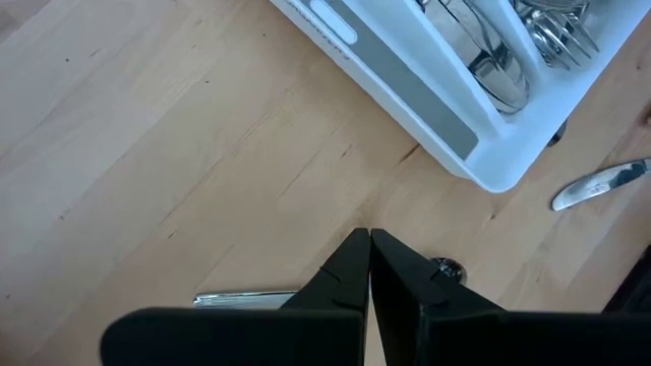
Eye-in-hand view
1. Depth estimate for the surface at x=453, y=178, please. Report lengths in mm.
around 258mm
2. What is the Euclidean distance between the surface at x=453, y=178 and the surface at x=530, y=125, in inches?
around 2.6in
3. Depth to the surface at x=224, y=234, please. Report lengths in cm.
around 22.1cm
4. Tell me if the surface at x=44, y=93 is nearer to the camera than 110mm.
no
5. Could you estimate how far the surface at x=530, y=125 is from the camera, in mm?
around 240mm
